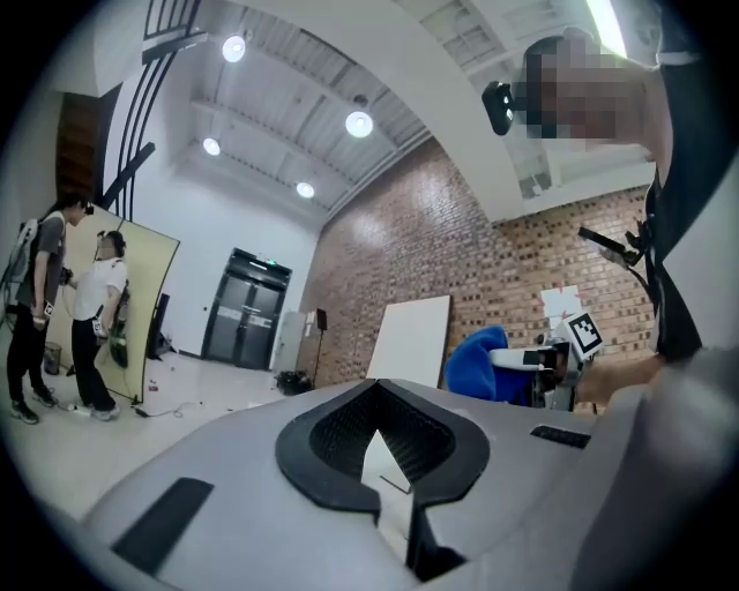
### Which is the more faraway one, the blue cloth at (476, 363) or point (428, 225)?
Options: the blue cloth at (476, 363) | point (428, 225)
point (428, 225)

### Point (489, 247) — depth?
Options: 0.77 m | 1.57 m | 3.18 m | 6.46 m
1.57 m

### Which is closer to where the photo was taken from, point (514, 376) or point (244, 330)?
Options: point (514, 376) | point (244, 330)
point (514, 376)

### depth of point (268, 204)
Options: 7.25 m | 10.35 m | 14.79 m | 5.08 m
5.08 m

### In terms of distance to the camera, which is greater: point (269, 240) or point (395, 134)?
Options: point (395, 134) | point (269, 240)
point (269, 240)

